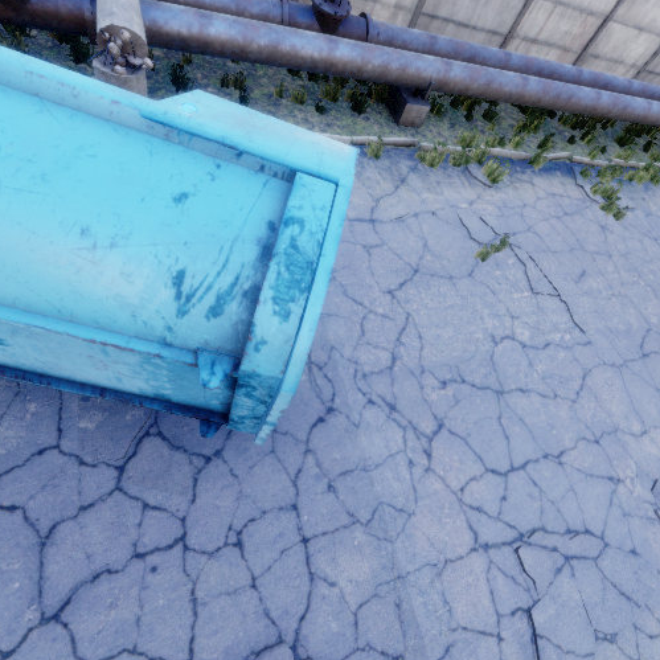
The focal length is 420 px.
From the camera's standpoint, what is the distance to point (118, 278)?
2523mm

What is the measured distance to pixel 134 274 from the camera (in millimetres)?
2526

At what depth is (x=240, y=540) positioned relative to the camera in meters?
4.11

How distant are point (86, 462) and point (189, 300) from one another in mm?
2459

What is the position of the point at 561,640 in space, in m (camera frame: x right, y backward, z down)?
(2.36, -4.31, 3.14)

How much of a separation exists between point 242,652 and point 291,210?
360 centimetres

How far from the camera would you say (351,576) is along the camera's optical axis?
13.7 feet

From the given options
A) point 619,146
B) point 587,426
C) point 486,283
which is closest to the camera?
point 587,426

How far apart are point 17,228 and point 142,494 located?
2.64 meters

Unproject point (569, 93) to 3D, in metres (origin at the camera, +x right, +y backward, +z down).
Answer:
(5.40, -8.79, -5.33)

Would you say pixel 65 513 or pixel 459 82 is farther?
pixel 459 82

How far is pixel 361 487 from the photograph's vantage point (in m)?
4.62

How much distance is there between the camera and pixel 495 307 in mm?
6501

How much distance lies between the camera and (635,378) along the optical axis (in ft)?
21.5

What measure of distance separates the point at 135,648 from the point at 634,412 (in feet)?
22.3

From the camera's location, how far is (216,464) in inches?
172

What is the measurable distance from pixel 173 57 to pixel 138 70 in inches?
126

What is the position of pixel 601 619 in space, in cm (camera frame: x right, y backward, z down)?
(293, -452, 311)

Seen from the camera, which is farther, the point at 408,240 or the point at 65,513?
the point at 408,240

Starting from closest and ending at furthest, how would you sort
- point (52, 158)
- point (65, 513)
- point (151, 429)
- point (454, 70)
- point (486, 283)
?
point (52, 158), point (65, 513), point (151, 429), point (486, 283), point (454, 70)

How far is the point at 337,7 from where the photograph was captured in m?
7.01

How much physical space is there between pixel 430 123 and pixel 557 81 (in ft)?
10.3

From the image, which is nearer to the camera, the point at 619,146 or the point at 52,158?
the point at 52,158
